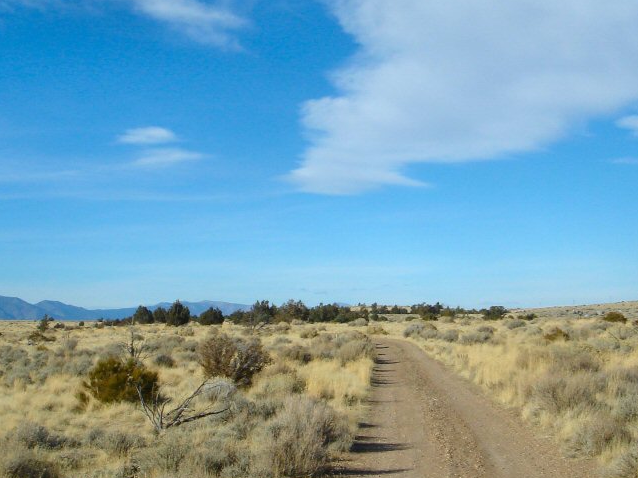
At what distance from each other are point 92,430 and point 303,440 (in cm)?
536

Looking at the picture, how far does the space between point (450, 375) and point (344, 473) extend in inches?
589

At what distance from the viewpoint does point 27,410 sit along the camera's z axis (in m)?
17.8

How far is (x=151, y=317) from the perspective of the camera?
76845 mm

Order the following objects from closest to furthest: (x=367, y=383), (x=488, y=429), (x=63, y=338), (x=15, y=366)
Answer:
1. (x=488, y=429)
2. (x=367, y=383)
3. (x=15, y=366)
4. (x=63, y=338)

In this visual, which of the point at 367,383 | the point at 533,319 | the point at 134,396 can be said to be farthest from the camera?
the point at 533,319

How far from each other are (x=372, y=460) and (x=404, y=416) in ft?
14.9

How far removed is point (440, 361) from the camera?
30855 mm

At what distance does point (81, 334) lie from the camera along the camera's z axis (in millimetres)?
54851

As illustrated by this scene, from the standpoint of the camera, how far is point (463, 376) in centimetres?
2487

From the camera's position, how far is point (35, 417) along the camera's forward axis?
16.7 meters

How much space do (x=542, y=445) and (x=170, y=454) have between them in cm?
730

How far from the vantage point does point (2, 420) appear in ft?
54.3

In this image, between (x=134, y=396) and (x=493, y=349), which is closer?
(x=134, y=396)

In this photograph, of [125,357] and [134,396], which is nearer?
[134,396]

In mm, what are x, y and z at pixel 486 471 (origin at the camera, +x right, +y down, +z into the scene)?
(2900, 4020, 10865)

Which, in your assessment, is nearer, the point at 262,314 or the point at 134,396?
the point at 134,396

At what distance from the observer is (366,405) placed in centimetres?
1824

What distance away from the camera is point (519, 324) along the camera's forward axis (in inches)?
1994

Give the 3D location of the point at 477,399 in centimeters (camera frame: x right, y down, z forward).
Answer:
(484, 489, 1908)

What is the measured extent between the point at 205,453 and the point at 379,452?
3733 millimetres

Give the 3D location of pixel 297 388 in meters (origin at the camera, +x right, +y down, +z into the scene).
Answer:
(-0.65, 4.59, 19.32)

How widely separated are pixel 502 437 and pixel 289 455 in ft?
17.1
